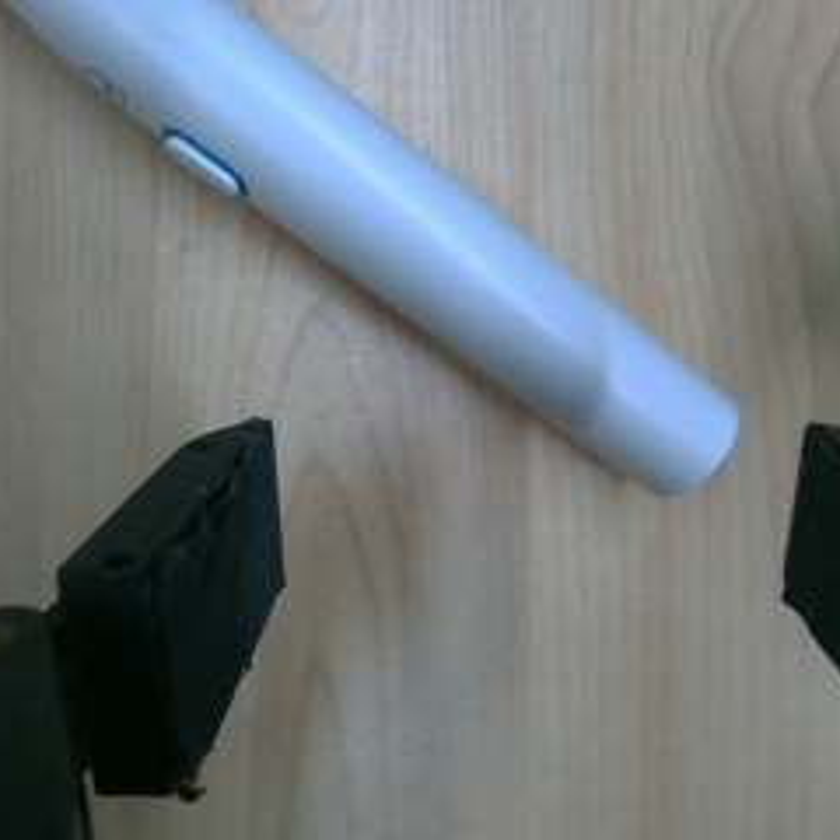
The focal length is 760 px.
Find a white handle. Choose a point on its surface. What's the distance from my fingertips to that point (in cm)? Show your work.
Where the fingertips would meet: pixel (531, 463), depth ≈ 11.2 cm
White handle: pixel (267, 131), depth ≈ 11.8 cm
Forward = object depth − fingertip depth = 11.8 − 11.2 = 0.6 cm
Right of the fingertips ≈ -4.0 cm
Down from the fingertips ≈ -5.1 cm
Total distance = √(forward² + right² + down²) = √(0.6² + (-4.0)² + (-5.1)²) = 6.5 cm
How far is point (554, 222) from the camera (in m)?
0.16
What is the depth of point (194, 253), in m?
0.14
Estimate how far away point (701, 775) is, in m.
0.18
